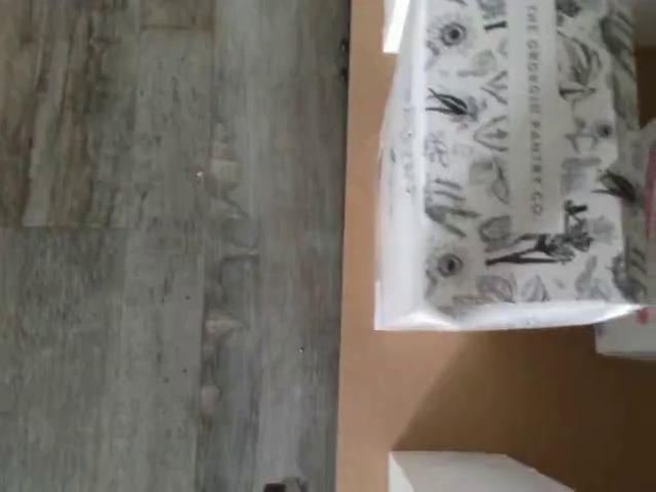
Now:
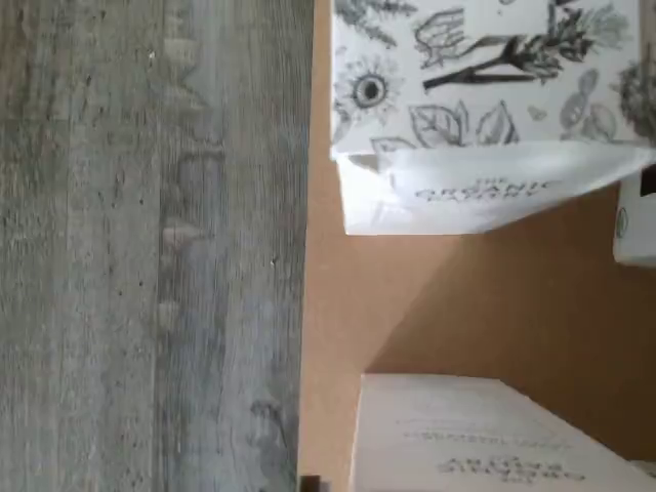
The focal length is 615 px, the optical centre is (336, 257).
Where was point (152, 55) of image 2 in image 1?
[200, 174]
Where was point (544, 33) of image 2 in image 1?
[562, 232]
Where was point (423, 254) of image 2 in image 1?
[440, 347]
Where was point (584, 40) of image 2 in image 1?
[588, 237]
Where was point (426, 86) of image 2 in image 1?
[487, 264]
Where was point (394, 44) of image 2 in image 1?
[464, 236]
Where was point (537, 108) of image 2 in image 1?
[560, 280]
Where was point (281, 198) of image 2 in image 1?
[309, 294]
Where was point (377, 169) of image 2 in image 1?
[454, 315]
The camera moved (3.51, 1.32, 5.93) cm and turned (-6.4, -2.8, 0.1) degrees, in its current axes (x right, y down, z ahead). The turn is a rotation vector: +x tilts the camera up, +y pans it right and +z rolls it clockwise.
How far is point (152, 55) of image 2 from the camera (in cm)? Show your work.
In image 1: (200, 174)
Lens distortion: small
Corrected for the turn = (200, 174) rotated by (6.4, 2.8, -0.1) degrees = (228, 104)
Parallax in x = 228 − 152 = 76 px
Pixels from centre = 228 − 336 = -108 px
Depth = (focal length × move right − pixels from centre × move ahead) / parallax = (615 × 3.51 − (-108) × 5.93) / 76 = (2158.65 − (-640.44)) / 76 = 2799.09 / 76 = 36.8 cm
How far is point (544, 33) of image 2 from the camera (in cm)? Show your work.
In image 1: (562, 232)
Lens distortion: small
Corrected for the turn = (562, 232) rotated by (6.4, 2.8, -0.1) degrees = (599, 161)
Parallax in y = 161 − 33 = 128 px
Pixels from centre = 161 − 257 = -96 px
Depth = (focal length × move down − pixels from centre × move ahead) / parallax = (615 × 1.32 − (-96) × 5.93) / 128 = (811.8 − (-569.28)) / 128 = 1381.08 / 128 = 10.8 cm
